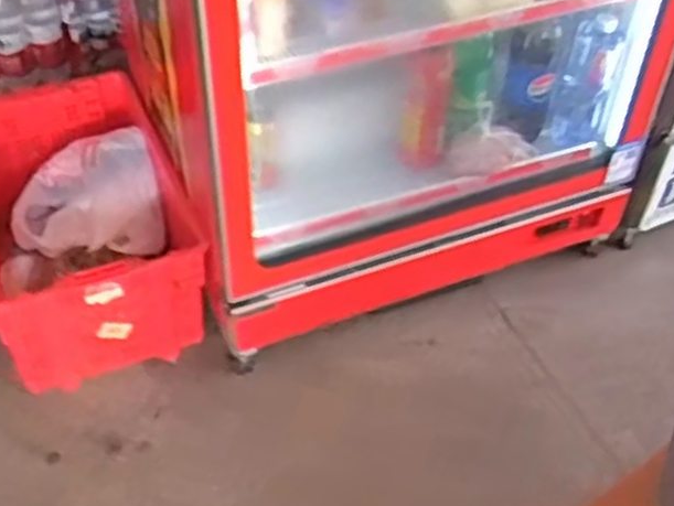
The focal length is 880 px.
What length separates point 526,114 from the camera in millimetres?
1810

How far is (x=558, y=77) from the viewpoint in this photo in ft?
5.79

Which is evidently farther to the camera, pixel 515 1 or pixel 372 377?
pixel 372 377

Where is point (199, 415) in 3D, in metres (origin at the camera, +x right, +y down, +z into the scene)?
(-0.269, 0.316, 1.726)

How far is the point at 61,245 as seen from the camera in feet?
6.15

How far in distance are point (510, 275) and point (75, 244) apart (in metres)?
0.94

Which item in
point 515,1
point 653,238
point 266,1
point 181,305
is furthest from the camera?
point 653,238

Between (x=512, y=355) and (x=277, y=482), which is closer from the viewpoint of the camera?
(x=277, y=482)

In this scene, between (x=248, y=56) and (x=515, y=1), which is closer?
(x=248, y=56)

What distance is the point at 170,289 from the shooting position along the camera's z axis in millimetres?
1684

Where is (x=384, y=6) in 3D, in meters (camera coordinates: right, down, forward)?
(0.082, -0.429, 1.522)

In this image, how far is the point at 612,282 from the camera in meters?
2.06

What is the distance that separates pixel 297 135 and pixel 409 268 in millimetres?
347

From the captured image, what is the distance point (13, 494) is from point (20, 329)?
29.6cm

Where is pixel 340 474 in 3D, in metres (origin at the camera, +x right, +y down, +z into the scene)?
(0.006, 0.407, 1.632)

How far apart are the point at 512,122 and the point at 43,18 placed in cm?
129.6

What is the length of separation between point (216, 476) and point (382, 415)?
341mm

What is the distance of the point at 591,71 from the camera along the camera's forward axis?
1769 millimetres

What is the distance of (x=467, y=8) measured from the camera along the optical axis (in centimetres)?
154.0

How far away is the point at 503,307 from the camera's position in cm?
191.3

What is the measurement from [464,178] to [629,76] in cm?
39.8

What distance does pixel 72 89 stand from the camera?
197.7cm

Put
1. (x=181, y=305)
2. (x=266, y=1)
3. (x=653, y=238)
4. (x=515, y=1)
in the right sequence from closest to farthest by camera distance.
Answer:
(x=266, y=1) → (x=515, y=1) → (x=181, y=305) → (x=653, y=238)
